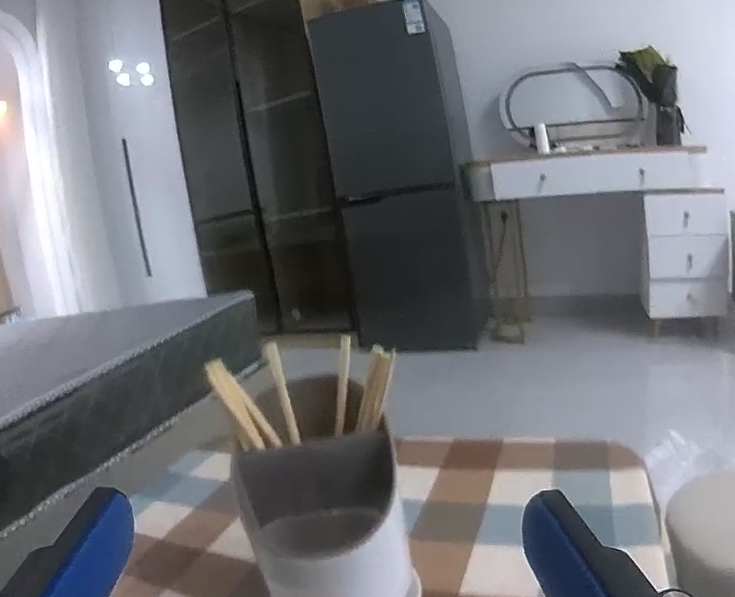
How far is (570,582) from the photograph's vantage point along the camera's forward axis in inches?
3.44

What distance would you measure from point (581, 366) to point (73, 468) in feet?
5.12

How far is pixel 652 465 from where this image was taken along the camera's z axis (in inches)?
39.05

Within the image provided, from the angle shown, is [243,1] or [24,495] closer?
[24,495]

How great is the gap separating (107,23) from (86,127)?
626 mm

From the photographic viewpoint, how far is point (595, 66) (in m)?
1.95

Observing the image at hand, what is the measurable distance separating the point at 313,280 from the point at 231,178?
2.021 feet

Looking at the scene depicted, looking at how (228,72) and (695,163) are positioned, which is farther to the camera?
(228,72)

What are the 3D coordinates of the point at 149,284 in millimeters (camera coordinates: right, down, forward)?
(-1181, -94, 2650)

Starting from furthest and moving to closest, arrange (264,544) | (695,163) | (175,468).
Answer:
(695,163), (175,468), (264,544)

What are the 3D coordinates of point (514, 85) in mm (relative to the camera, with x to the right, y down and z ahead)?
(654, -947, 2097)

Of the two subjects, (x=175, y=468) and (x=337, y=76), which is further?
(x=337, y=76)

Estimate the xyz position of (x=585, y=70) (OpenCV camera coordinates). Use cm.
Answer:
(96.1, -101.3, 197.9)

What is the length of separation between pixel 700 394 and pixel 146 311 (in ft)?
5.44

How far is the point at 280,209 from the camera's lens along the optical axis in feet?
7.43

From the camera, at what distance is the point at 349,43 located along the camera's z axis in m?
1.85

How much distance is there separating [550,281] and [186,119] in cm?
189.8

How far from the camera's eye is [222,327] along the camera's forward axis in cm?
124.0

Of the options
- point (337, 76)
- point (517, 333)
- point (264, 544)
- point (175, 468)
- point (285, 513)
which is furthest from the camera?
point (517, 333)

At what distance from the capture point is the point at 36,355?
108.9 cm

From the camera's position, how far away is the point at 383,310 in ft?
6.86

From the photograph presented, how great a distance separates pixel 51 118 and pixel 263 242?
1.48 meters

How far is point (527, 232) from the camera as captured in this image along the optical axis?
2.33m
